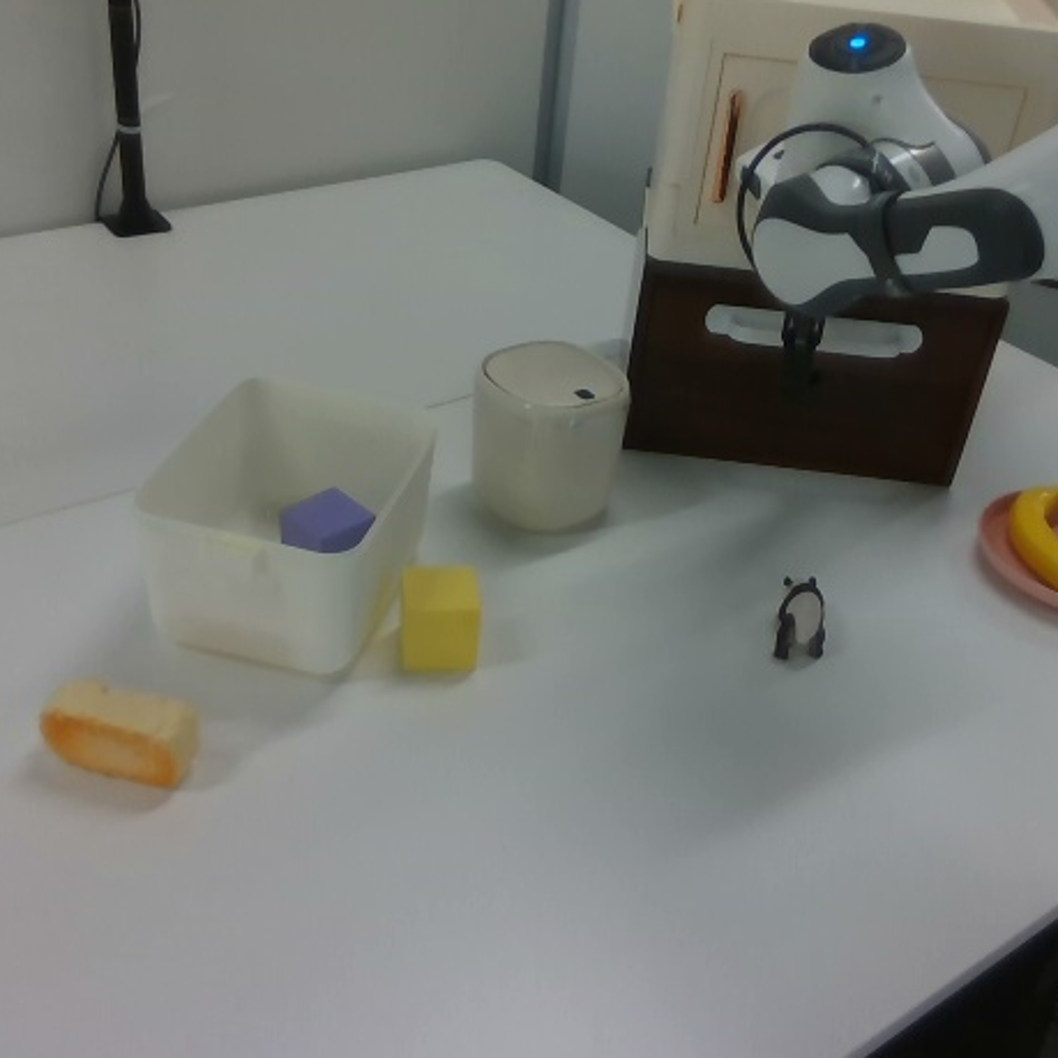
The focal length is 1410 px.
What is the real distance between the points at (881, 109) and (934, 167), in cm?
5.7
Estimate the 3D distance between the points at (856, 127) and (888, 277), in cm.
16.0
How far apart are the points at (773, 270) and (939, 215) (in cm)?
15.9
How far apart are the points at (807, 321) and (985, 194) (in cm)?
36.6
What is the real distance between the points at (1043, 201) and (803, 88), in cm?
26.6
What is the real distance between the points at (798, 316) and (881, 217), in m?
0.299
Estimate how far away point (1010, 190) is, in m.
0.820
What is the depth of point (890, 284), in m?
0.920
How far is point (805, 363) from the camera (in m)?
1.204
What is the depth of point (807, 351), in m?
1.189
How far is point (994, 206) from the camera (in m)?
0.824
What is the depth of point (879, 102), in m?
0.994
